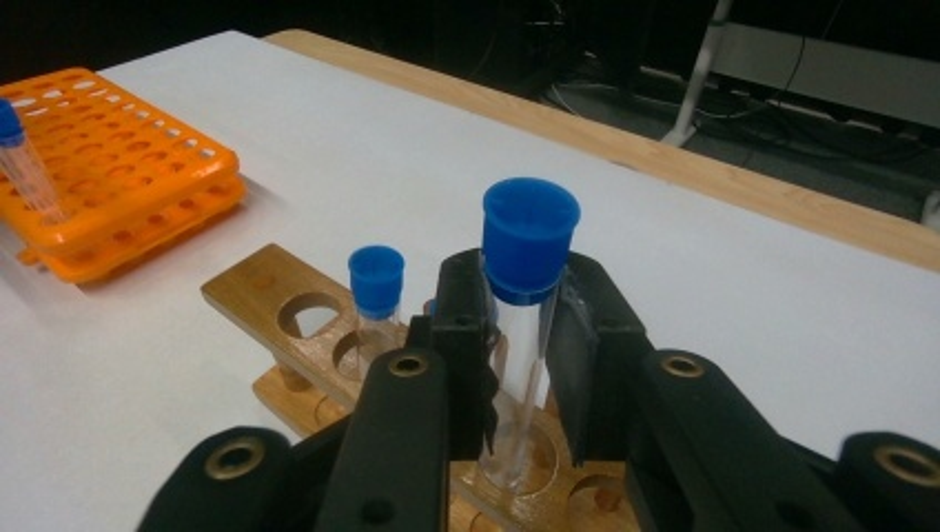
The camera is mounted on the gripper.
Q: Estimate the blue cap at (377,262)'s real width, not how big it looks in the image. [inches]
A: ~0.6 in.
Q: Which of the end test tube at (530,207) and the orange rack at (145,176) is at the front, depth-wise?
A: The end test tube.
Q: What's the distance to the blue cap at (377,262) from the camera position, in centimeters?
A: ~14.4 cm.
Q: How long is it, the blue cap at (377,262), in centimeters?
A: ~2.1 cm.
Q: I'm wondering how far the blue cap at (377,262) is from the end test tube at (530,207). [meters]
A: ~0.084 m.
